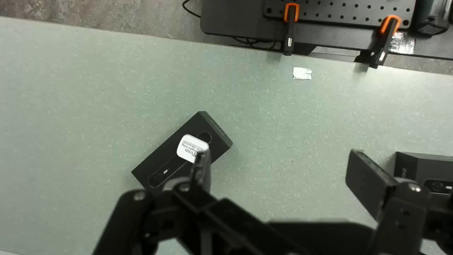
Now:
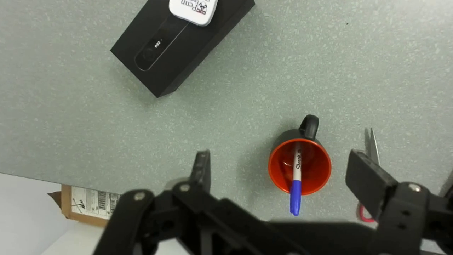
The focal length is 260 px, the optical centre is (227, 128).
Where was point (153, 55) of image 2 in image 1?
[162, 178]
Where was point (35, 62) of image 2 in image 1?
[64, 166]
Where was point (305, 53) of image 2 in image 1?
[265, 177]
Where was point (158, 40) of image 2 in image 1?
[166, 169]
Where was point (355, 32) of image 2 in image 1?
[297, 167]
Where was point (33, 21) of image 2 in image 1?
[69, 137]
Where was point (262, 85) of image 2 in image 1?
[236, 196]
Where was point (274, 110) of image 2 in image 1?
hidden
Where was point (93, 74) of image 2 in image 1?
[110, 178]
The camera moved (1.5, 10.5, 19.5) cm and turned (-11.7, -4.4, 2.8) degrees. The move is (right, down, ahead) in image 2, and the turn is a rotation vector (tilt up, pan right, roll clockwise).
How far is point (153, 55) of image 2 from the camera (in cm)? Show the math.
In image 1: (162, 178)
Lens distortion: small
Corrected for the turn = (162, 178) rotated by (11.7, 4.4, -2.8) degrees = (185, 126)
Shift in y = 126 - 55 = 71 px
Pixels from centre = 126 - 128 = -2 px
Depth = (focal length * move down - pixels from centre * move ahead) / shift = (260 * 10.5 - (-2) * 19.5) / 71 = (2730 - (-39)) / 71 = 2769 / 71 = 39.0 cm
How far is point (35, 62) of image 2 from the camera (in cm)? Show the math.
In image 1: (64, 166)
Lens distortion: small
Corrected for the turn = (64, 166) rotated by (11.7, 4.4, -2.8) degrees = (93, 119)
Shift in x = 93 - 35 = 58 px
Pixels from centre = 93 - 227 = -134 px
Depth = (focal length * move right - pixels from centre * move ahead) / shift = (260 * 1.5 - (-134) * 19.5) / 58 = (390 - (-2613)) / 58 = 3003 / 58 = 51.8 cm
